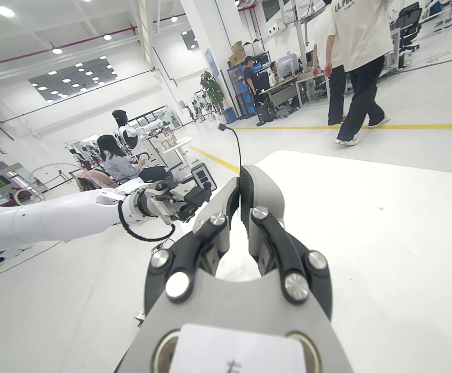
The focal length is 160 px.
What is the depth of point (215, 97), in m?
5.137
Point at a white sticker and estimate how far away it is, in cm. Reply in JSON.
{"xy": [233, 353], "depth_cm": 4.3}
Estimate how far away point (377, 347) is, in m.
0.203
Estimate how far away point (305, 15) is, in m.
3.645
